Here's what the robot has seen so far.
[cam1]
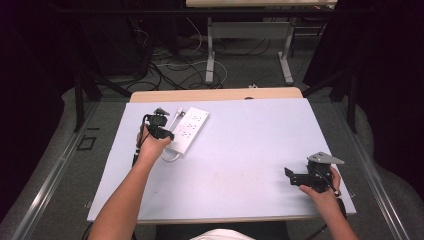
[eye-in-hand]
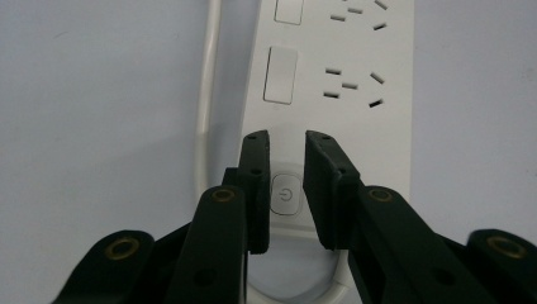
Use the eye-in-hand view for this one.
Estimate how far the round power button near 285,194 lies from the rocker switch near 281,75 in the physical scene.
0.058 m.
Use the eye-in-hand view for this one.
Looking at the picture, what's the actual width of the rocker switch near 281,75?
0.014 m.
